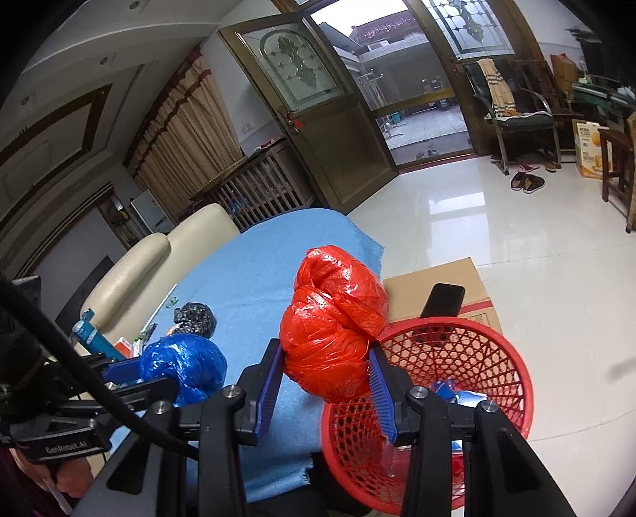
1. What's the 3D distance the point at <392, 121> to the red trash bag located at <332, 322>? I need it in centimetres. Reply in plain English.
The straight-line distance between the point at <392, 121> and the red trash bag located at <332, 322> is 287.1 cm.
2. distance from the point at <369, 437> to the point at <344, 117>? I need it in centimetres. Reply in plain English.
As the crow flies, the point at <369, 437> to the point at <344, 117> is 228.5 cm.
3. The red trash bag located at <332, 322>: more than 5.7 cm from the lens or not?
Yes
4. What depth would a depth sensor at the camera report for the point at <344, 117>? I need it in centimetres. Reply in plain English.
Judging by eye, the point at <344, 117> is 182.9 cm from the camera.
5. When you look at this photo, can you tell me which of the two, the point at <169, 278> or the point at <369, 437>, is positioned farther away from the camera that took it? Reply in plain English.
Of the pair the point at <169, 278> and the point at <369, 437>, the one farther out is the point at <169, 278>.
